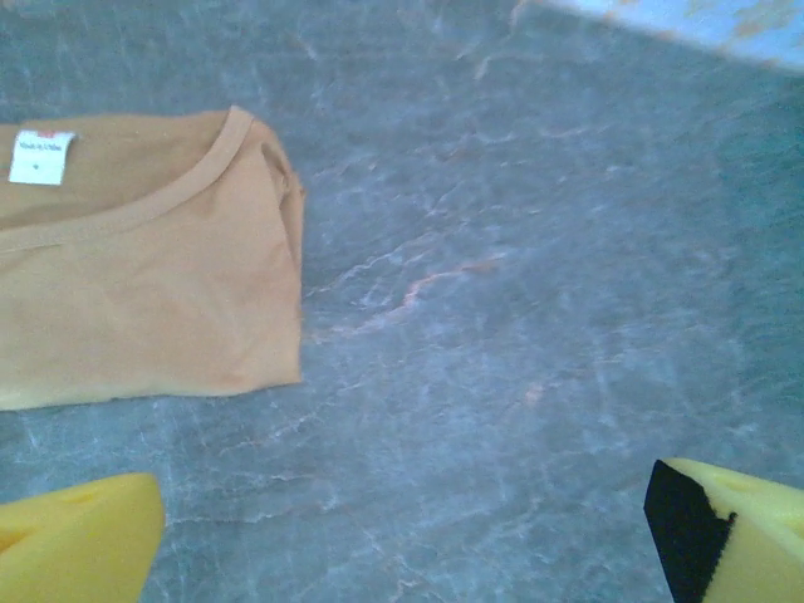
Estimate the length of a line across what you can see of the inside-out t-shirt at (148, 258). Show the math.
Physical size ≈ 15.9 cm
Opposite edges: (140, 115), (157, 394)
Size in the image = sqrt((157 - 140)^2 + (394 - 115)^2) = 280 px
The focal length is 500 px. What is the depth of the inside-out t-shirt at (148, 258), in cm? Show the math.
Distance = focal length * physical size / size in the image = 500 * 15.9 / 280 = 28.4 cm
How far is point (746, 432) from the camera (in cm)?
40.7
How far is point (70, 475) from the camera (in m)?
0.259
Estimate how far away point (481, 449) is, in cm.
33.2
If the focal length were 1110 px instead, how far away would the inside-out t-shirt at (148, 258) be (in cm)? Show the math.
Distance = focal length * physical size / size in the image = 1110 * 15.9 / 280 = 63.0 cm
